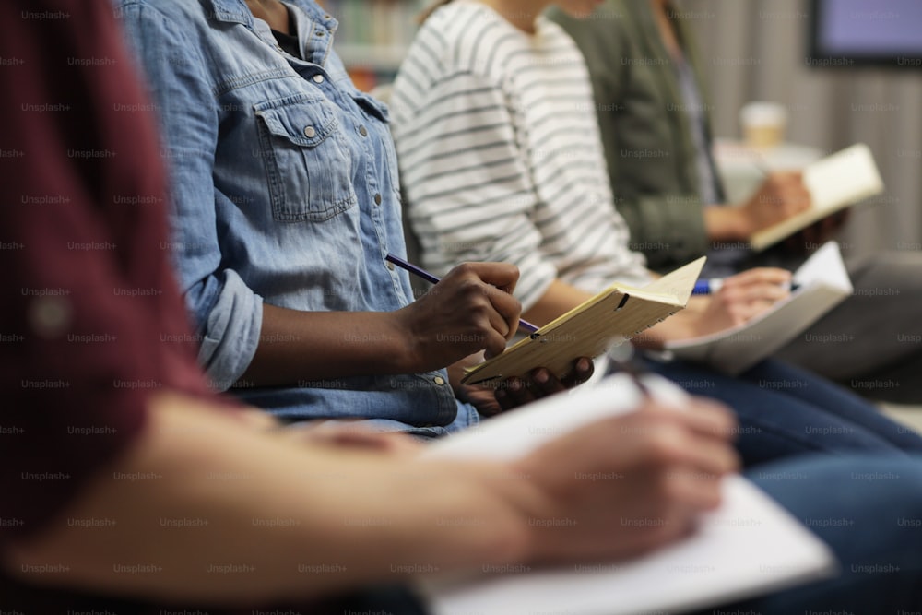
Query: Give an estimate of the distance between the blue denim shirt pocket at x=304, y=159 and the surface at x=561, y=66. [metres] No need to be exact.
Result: 0.6 m
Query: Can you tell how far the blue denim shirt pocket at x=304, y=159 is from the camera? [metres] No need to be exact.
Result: 1.4 m
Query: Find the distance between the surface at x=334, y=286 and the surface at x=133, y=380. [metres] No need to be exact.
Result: 0.5 m
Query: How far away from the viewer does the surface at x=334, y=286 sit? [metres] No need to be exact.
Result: 1.4 m
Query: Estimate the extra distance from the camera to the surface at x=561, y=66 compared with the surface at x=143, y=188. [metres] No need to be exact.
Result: 1.0 m
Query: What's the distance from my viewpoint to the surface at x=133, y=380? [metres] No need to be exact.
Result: 0.9 m
